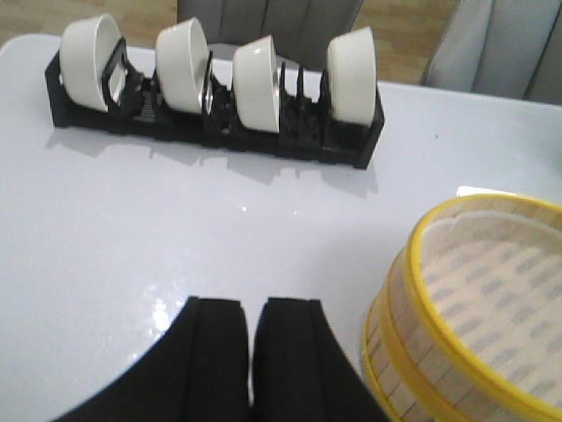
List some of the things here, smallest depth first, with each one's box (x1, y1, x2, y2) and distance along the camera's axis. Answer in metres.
- white cup: [60, 14, 125, 112], 0.571 m
- white cup: [327, 28, 377, 125], 0.581 m
- white cup: [156, 17, 209, 114], 0.585 m
- white cup: [233, 36, 280, 134], 0.585 m
- black dish rack: [45, 38, 385, 169], 0.659 m

